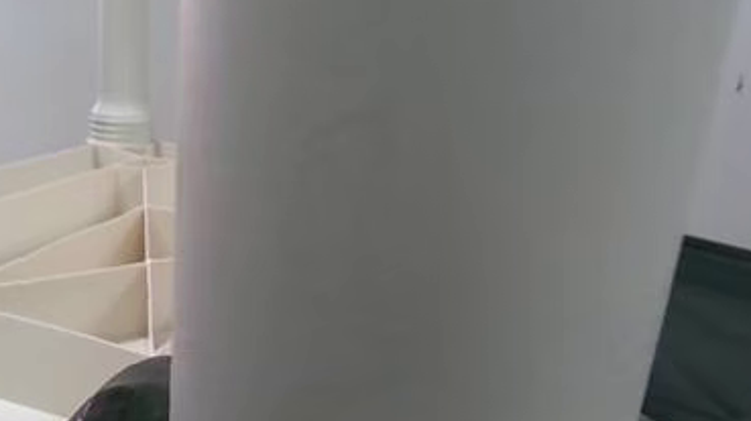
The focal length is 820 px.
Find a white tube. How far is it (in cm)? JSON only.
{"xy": [509, 275], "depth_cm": 5.2}
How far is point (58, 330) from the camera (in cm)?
32.1
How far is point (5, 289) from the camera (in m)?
0.35
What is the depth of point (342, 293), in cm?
5.3
